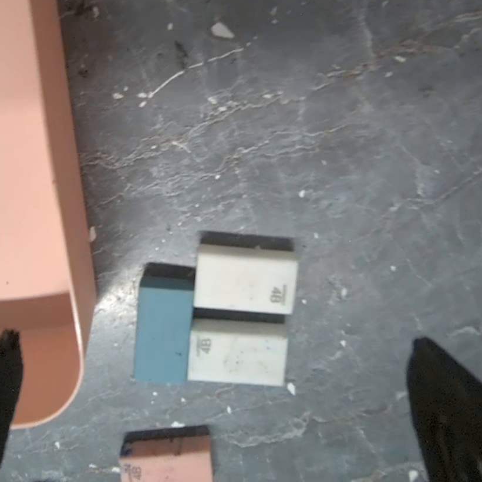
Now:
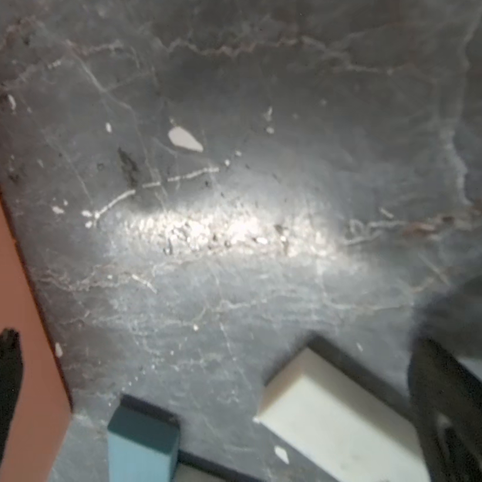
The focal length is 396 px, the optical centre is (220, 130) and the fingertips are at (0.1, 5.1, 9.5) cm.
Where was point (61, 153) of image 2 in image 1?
[129, 48]
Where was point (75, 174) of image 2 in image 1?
[138, 64]
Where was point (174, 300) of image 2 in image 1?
[203, 156]
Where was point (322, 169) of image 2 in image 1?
[302, 43]
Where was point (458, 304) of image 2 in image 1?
[373, 118]
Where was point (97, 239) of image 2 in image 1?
[147, 116]
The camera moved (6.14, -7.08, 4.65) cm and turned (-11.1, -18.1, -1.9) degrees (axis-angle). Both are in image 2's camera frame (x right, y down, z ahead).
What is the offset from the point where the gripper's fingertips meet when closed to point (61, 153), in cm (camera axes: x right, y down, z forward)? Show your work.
Same point in image 1: (129, 48)
Lens distortion: small
Without the rotation = (129, 48) rotated by (11.1, 18.1, 1.9) degrees = (259, -35)
Shift in x = 259 - 61 = 198 px
Pixels from centre = 259 - 220 = 39 px
Depth = (focal length * move right - pixels from centre * move ahead) / shift = (396 * 6.14 - 39 * 4.65) / 198 = (2431.44 - 181.35) / 198 = 2250.09 / 198 = 11.4 cm
Right of the camera = (x - centre x) * depth / focal length = (61 - 220) * 11.4 / 396 = -4.6 cm
Down from the camera = (y - centre y) * depth / focal length = (153 - 130) * 11.4 / 396 = 0.7 cm
From the fingertips = (right, down, depth) - fingertips = (-4.6, 0.7, 11.4) - (0.1, 5.1, 9.5) = (-4.7, -4.4, 1.9) cm
Would closing now pinch that exact spot? no
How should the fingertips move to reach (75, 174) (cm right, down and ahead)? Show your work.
Same point in image 1: (138, 64)
Lens distortion: small
Without the rotation = (138, 64) rotated by (11.1, 18.1, 1.9) degrees = (267, -18)
Shift in x = 267 - 75 = 192 px
Pixels from centre = 267 - 220 = 47 px
Depth = (focal length * move right - pixels from centre * move ahead) / shift = (396 * 6.14 - 47 * 4.65) / 192 = (2431.44 - 218.55) / 192 = 2212.89 / 192 = 11.5 cm
Right of the camera = (x - centre x) * depth / focal length = (75 - 220) * 11.5 / 396 = -4.2 cm
Down from the camera = (y - centre y) * depth / focal length = (174 - 130) * 11.5 / 396 = 1.3 cm
From the fingertips = (right, down, depth) - fingertips = (-4.2, 1.3, 11.5) - (0.1, 5.1, 9.5) = (-4.3, -3.8, 2.0) cm
Would closing now pinch that exact spot? no
